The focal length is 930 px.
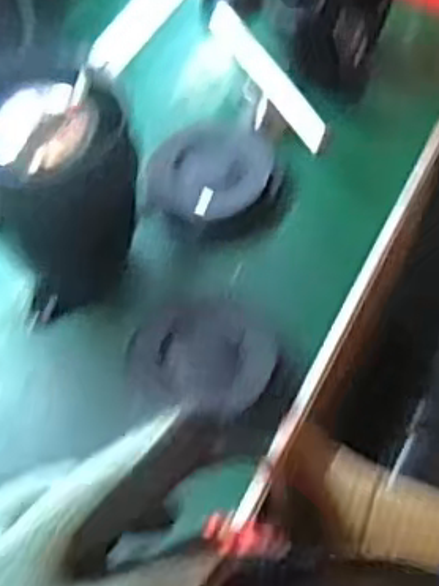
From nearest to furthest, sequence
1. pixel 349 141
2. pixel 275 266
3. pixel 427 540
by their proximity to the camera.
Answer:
pixel 427 540 < pixel 275 266 < pixel 349 141

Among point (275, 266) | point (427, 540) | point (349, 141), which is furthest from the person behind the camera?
point (349, 141)

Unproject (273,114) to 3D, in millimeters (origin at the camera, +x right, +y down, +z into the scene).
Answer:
(52, -169, 868)

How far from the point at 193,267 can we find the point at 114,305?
0.257 feet

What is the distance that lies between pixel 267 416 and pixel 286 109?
0.962 feet

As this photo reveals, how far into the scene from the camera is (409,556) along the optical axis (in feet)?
2.32

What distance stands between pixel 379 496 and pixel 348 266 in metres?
0.19

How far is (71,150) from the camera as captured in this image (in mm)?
682

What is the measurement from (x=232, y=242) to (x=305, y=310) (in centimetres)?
10.7

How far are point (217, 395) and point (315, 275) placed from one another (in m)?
0.15

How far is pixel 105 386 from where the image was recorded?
2.354 feet

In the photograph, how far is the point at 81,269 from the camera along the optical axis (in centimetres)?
74.5

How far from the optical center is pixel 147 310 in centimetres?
76.1

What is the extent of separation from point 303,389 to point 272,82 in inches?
11.67

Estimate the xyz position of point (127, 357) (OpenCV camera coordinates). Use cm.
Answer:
(-7.1, 4.9, 72.7)

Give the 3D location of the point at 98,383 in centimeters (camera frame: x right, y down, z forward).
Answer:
(-9.2, 6.7, 72.1)

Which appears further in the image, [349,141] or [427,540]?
[349,141]

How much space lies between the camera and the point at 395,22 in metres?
1.07

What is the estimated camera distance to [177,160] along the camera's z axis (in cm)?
84.0

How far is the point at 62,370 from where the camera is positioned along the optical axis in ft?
2.44

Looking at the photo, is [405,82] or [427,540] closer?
[427,540]

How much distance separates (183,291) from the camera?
777 mm

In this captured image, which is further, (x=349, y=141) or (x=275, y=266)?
(x=349, y=141)
